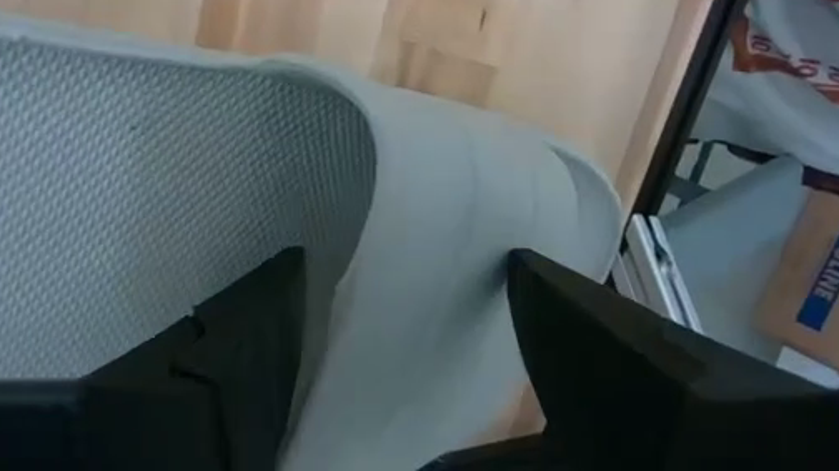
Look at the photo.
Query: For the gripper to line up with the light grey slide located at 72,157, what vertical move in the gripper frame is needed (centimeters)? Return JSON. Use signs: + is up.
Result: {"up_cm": 2.6}
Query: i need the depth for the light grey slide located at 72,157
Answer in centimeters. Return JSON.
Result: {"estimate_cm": 9.7}
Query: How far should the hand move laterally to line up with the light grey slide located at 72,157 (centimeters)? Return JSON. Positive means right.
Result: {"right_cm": -6.2}
